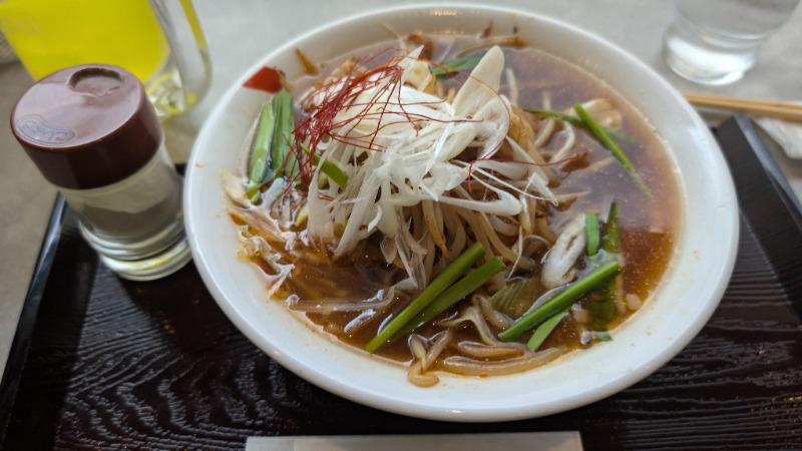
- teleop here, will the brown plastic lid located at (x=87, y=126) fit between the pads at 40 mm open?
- No.
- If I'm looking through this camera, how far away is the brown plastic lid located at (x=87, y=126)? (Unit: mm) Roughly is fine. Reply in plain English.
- 253 mm or so.
